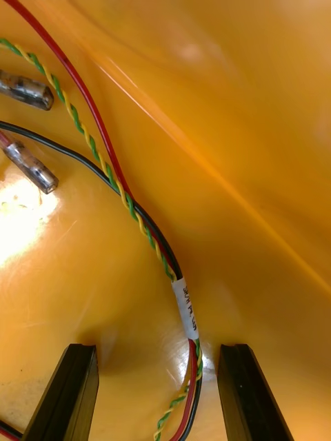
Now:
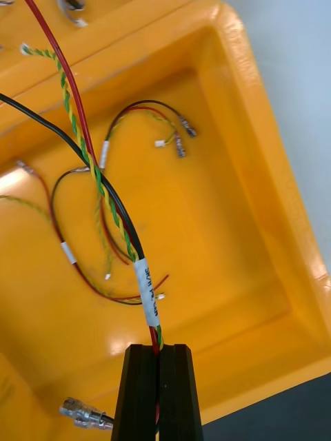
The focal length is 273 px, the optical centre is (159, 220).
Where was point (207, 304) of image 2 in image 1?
out of view
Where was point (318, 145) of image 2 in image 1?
out of view
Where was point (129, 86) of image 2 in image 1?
out of view
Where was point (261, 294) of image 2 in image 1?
out of view
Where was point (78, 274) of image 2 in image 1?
out of view
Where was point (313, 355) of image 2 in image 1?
out of view
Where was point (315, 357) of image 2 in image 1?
out of view
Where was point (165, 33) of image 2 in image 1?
out of view
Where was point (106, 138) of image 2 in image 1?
out of view
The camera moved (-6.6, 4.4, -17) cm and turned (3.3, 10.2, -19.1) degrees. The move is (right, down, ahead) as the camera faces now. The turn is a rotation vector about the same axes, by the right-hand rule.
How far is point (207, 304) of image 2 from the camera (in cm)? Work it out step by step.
Match in image 1: out of view, so can't triangulate
Depth by eye ≈ 28.7 cm
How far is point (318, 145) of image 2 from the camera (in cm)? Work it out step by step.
Match in image 1: out of view, so can't triangulate
Depth by eye ≈ 25.5 cm
